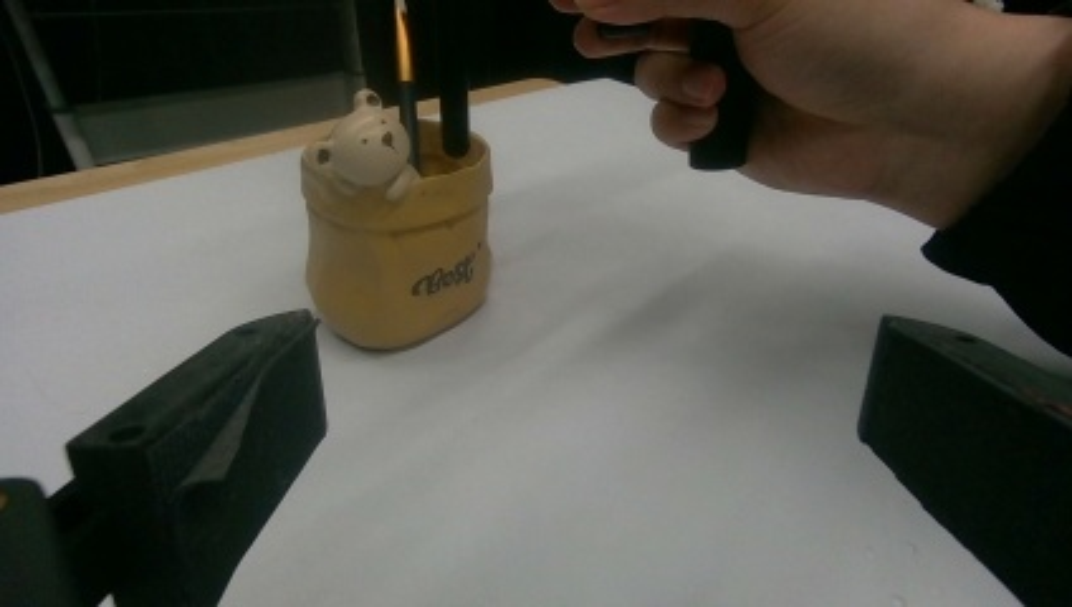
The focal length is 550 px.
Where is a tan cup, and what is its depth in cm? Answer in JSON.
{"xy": [400, 254], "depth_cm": 21.4}
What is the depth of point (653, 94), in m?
0.23
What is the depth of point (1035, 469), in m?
0.06
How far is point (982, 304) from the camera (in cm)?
30.8
